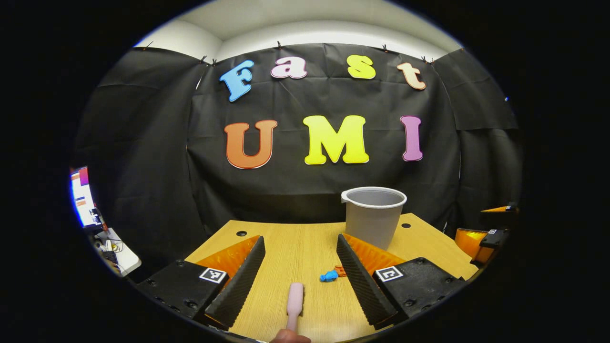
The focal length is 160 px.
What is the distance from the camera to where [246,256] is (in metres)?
0.101

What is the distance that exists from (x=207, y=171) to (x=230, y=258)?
2.720 ft

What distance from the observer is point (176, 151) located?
0.660 metres

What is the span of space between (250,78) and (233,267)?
1.095 m

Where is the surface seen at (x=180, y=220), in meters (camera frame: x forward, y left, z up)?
(0.617, 0.728, -0.316)

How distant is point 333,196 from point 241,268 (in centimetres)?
67.6

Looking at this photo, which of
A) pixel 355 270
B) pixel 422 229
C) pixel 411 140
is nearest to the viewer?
pixel 355 270

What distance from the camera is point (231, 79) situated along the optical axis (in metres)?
0.773

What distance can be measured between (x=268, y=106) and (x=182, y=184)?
0.736m

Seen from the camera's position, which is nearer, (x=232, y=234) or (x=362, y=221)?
(x=362, y=221)

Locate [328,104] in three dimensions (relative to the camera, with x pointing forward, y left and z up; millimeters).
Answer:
(752, -134, 434)

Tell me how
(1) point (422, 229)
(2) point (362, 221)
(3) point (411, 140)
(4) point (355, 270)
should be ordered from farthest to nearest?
(3) point (411, 140), (1) point (422, 229), (2) point (362, 221), (4) point (355, 270)

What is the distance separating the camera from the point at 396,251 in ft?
1.317

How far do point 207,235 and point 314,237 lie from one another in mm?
737

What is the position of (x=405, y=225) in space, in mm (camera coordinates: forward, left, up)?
(551, -471, -278)

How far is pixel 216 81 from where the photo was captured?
2.472 ft

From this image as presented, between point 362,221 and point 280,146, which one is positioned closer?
point 362,221

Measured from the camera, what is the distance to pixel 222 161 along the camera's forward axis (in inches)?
29.39

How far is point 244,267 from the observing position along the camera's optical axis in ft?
0.272

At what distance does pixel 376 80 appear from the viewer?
2.342ft

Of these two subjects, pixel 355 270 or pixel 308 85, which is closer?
pixel 355 270

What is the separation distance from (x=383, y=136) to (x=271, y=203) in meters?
0.719

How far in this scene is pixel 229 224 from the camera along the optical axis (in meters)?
0.641
